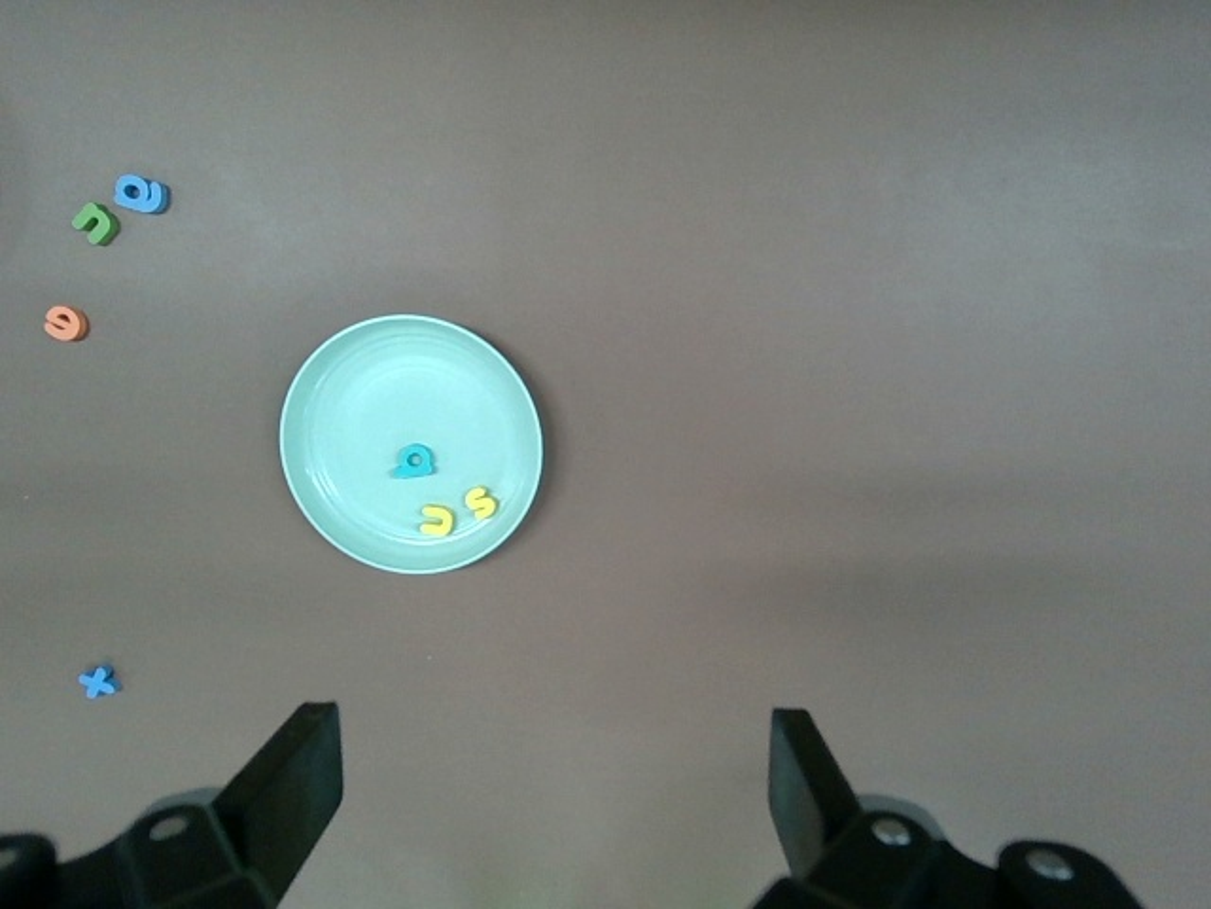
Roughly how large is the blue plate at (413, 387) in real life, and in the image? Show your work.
True size ≈ 19.7 cm
Edges: (280, 444), (540, 444)
Size in pixels = 540 - 280 = 260 px
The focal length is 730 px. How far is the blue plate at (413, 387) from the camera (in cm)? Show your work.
Distance = focal length · true size / size in pixels = 730 · 19.7 / 260 = 55.3 cm
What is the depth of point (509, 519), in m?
0.568
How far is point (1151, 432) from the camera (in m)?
0.576
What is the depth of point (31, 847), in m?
0.113
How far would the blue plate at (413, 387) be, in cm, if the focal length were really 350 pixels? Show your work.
Distance = focal length · true size / size in pixels = 350 · 19.7 / 260 = 26.5 cm
